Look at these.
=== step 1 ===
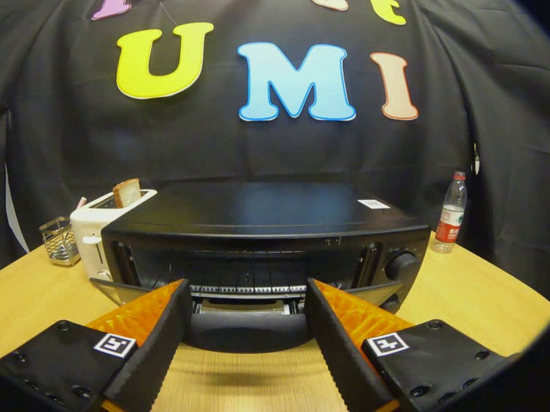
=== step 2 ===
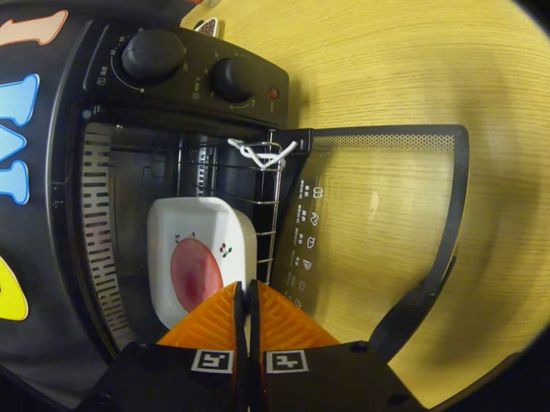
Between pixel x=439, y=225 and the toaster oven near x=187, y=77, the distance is 190 millimeters.
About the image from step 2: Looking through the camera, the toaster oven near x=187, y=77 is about 117 millimeters away.
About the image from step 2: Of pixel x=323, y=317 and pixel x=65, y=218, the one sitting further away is pixel x=323, y=317.
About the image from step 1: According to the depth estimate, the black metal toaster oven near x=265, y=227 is 208 millimeters from the camera.
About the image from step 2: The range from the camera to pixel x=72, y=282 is 93 millimeters.
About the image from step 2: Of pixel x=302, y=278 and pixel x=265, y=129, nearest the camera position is pixel x=265, y=129.
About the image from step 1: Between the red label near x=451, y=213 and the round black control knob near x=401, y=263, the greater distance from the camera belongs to the red label.
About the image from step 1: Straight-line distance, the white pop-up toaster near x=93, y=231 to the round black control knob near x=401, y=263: 404 millimeters.
